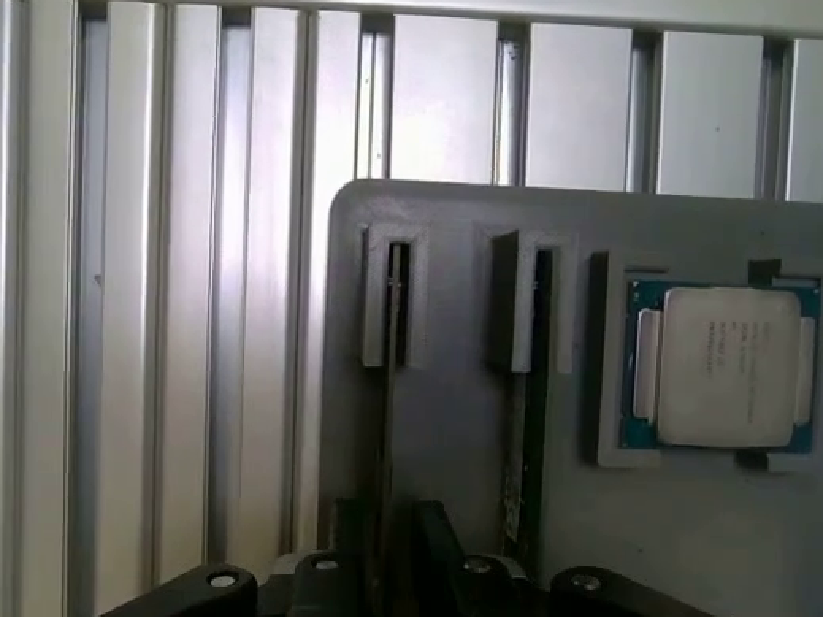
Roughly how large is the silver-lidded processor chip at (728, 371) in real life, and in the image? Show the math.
Physical size ≈ 4.2 cm
Opposite edges: (724, 448), (733, 288)
Apparent size = √((733 - 724)² + (448 - 288)²) = 160 px
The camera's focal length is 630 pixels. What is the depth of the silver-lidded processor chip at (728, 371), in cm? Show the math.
Distance from the camera = focal length × physical size / apparent size = 630 × 4.2 / 160 = 16.5 cm
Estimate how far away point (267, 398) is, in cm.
18.0
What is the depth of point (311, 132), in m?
0.179
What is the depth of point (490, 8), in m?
0.178
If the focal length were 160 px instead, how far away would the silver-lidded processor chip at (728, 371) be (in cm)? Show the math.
Distance from the camera = focal length × physical size / apparent size = 160 × 4.2 / 160 = 4.2 cm
